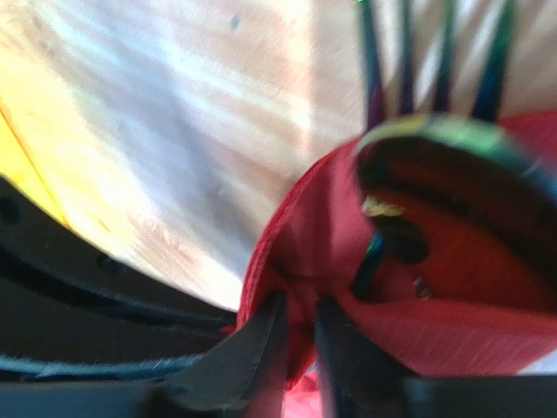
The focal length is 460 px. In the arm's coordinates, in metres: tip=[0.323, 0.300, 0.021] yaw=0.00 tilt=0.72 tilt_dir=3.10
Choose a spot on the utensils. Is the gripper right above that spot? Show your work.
Utensils: pixel (485, 233)
Going straight down, the gripper lands at: (318, 285)
Error right in the picture: about 0.046 m
Error up in the picture: about 0.065 m
Picture right, in the arm's axes = (cos(yaw), sin(yaw)) = (cos(0.00), sin(0.00)) = (1.000, 0.000)
Picture up, in the arm's axes = (-sin(yaw), cos(yaw)) = (0.000, 1.000)
Move = error right * picture right + error up * picture up = 0.046 * (1.000, 0.000) + 0.065 * (0.000, 1.000) = (0.046, 0.065) m
Goal = tip + move = (0.323, 0.300) + (0.046, 0.065) = (0.369, 0.365) m
Length of the move = sqrt(0.046^2 + 0.065^2) = 0.080 m
Lined up (within 0.02 m)? 0.080 >= 0.02, so no
